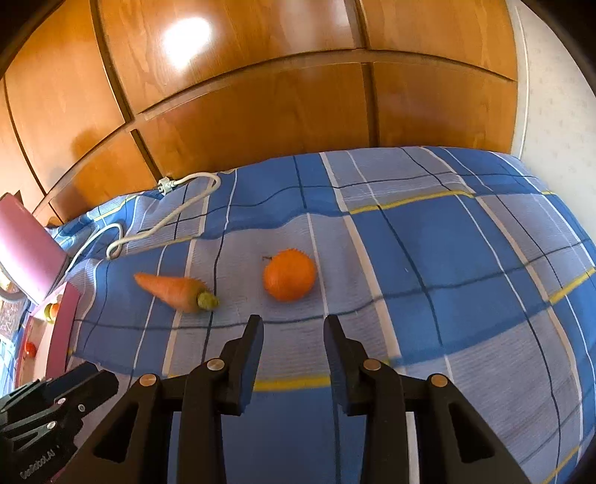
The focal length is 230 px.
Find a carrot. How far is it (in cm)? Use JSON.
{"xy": [187, 295], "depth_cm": 17.0}
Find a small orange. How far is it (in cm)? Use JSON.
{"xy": [290, 274], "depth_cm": 15.6}
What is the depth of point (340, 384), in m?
0.078
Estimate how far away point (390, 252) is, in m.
0.183
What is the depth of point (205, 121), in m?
0.296
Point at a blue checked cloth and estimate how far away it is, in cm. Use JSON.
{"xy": [450, 261], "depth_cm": 16.3}
